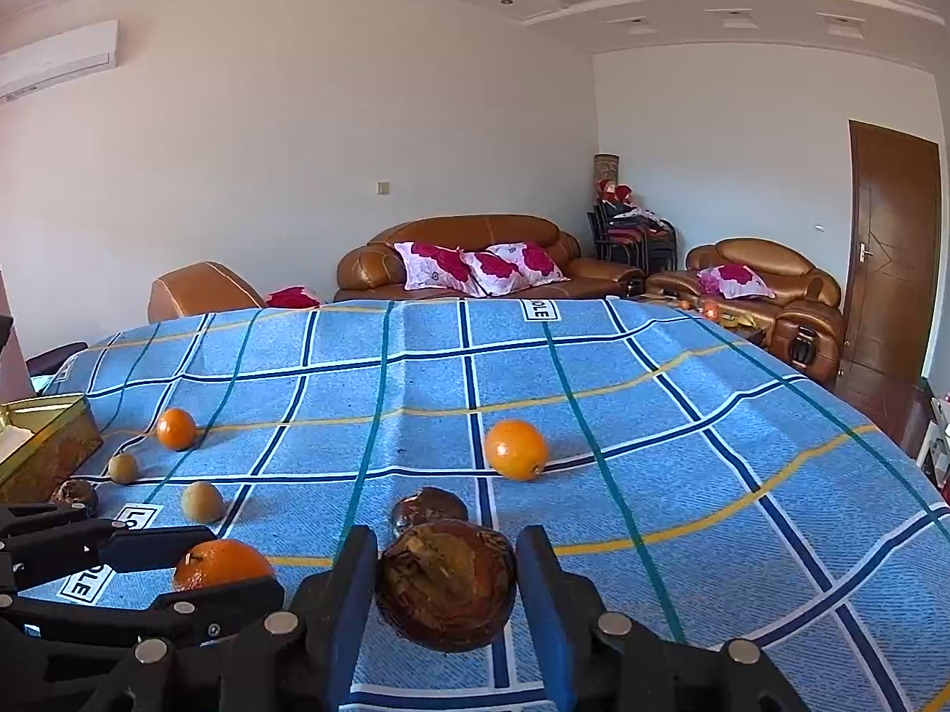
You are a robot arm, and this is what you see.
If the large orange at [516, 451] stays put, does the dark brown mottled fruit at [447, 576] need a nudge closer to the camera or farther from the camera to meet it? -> Farther
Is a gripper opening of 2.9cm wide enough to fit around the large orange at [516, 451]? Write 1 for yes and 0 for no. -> 0
